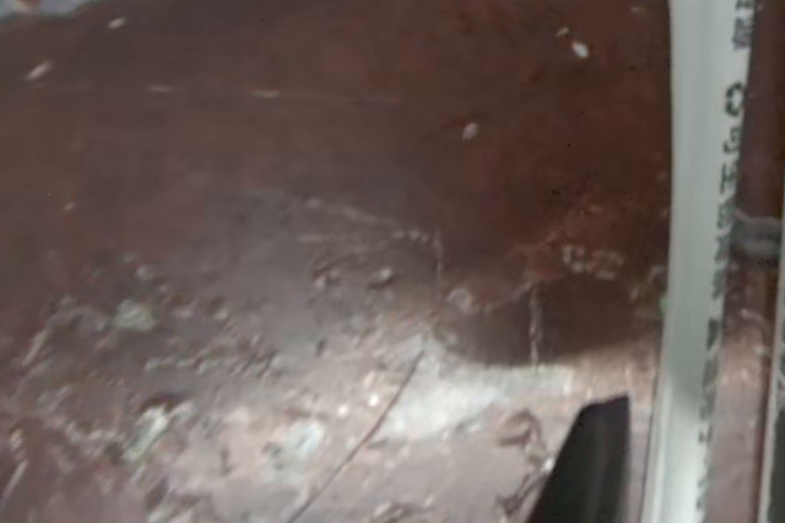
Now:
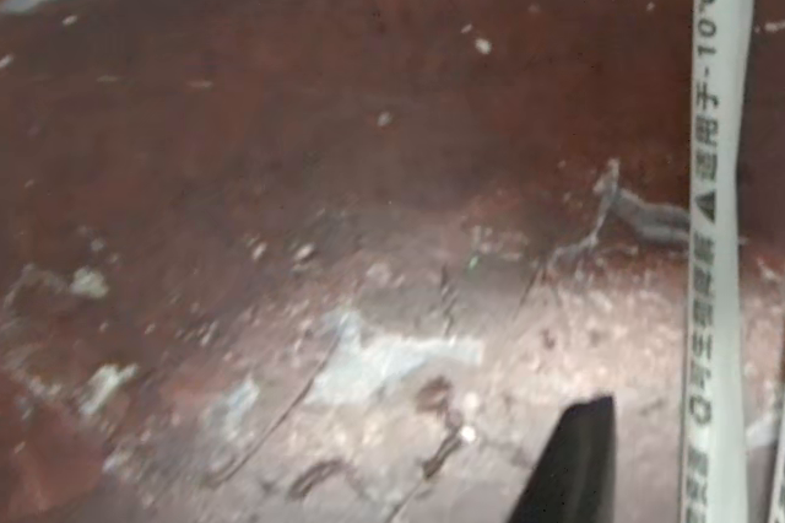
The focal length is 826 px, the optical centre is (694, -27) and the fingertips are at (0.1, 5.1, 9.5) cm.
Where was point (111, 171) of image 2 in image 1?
[161, 192]
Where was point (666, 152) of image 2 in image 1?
[768, 162]
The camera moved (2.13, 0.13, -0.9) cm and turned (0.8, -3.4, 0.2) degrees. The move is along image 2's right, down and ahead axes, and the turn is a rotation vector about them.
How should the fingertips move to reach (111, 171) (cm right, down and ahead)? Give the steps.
Match in image 1: (161, 192)
Lens distortion: small
With the camera's turn undone = (161, 192) rotated by (-0.8, 3.4, -0.2) degrees = (227, 198)
Parallax in x = 227 - 111 = 116 px
Pixels from centre = 227 - 694 = -467 px
Depth = (focal length × move right - pixels from centre × move ahead) / parallax = (826 × 2.13 - (-467) × (-0.9)) / 116 = (1759.38 - 420.3) / 116 = 1339.08 / 116 = 11.5 cm
Right of the camera ≈ -8.1 cm
Down from the camera ≈ 2.6 cm
Offset = (right, down, depth) - fingertips = (-8.1, 2.6, 11.5) - (0.1, 5.1, 9.5) = (-8.2, -2.5, 2.0) cm
Would closing now pinch that exact spot? no
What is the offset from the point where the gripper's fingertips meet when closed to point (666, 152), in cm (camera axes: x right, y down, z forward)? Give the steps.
Match in image 1: (768, 162)
Lens distortion: small
With the camera's turn undone = (768, 162) rotated by (-0.8, 3.4, -0.2) degrees = (819, 175)
Parallax in x = 819 - 666 = 153 px
Pixels from centre = 819 - 694 = 125 px
Depth = (focal length × move right - pixels from centre × move ahead) / parallax = (826 × 2.13 - 125 × (-0.9)) / 153 = (1759.38 - (-112.5)) / 153 = 1871.88 / 153 = 12.2 cm
Right of the camera = (x - centre x) × depth / focal length = (666 - 694) × 12.2 / 826 = -0.4 cm
Down from the camera = (y - centre y) × depth / focal length = (152 - (-27)) × 12.2 / 826 = 2.6 cm
Offset = (right, down, depth) - fingertips = (-0.4, 2.6, 12.2) - (0.1, 5.1, 9.5) = (-0.5, -2.5, 2.7) cm
Would closing now pinch that exact spot? no
